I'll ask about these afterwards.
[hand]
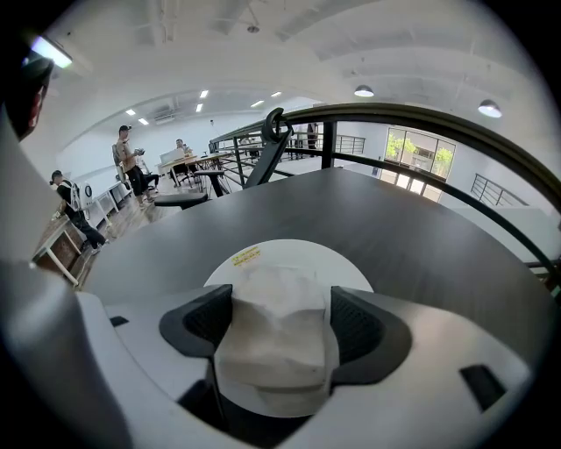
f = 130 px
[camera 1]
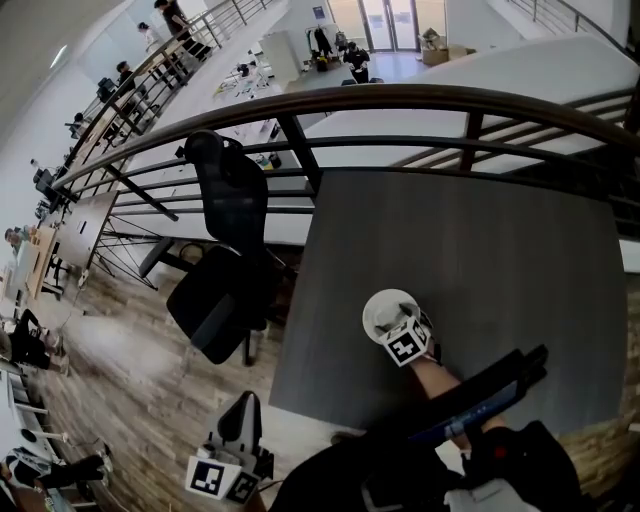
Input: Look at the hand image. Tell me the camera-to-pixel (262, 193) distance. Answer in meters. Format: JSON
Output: {"value_m": 0.315}
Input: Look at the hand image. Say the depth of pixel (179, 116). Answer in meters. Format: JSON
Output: {"value_m": 4.269}
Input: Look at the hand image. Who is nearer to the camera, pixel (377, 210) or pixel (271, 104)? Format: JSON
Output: {"value": "pixel (377, 210)"}
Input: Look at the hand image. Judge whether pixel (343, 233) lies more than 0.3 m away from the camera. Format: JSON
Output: {"value": false}
